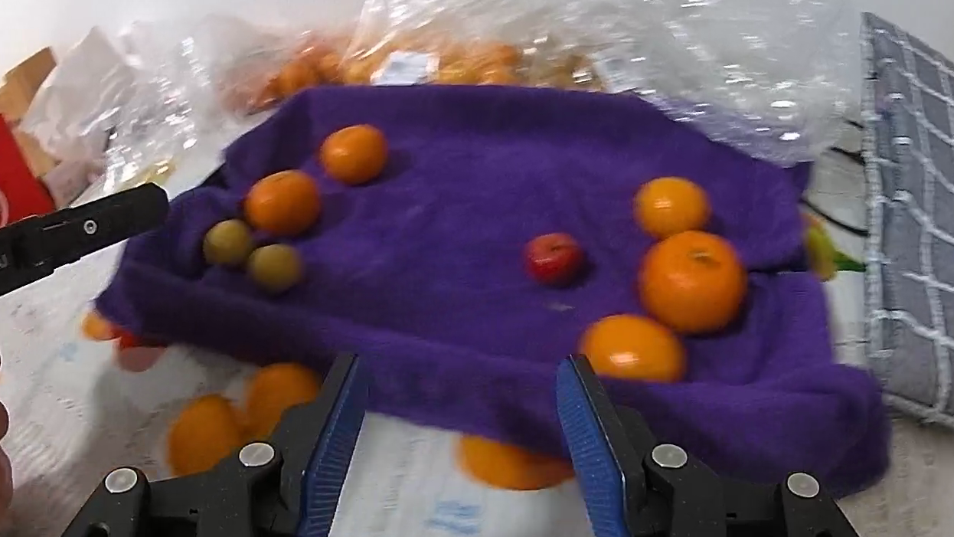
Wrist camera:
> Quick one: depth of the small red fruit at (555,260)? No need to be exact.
Approx. 20cm
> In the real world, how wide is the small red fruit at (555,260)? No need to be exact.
Approx. 3cm
